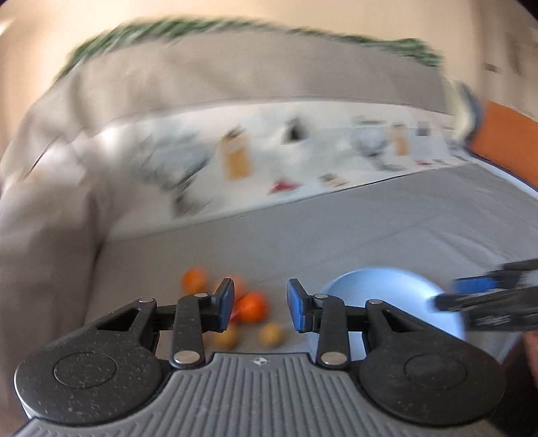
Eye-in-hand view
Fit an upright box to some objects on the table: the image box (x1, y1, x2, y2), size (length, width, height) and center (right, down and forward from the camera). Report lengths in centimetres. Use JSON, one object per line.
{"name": "orange fruit", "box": [259, 322, 285, 348], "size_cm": [2.6, 2.3, 2.6], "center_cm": [0.4, 13.8, 26.8]}

